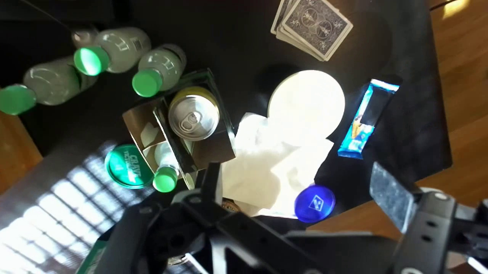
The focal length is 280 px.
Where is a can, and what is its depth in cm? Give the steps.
Location: (193, 116)
Edges: (193, 86), (193, 140)
Size in pixels = 140 - 86 = 54 px
Real size ~ 6.1 cm
Distance from the camera = focal length * real size / size in pixels = 280 * 6.1 / 54 = 31.6 cm
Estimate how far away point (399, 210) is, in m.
0.133
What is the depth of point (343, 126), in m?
0.483
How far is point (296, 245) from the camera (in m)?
0.082
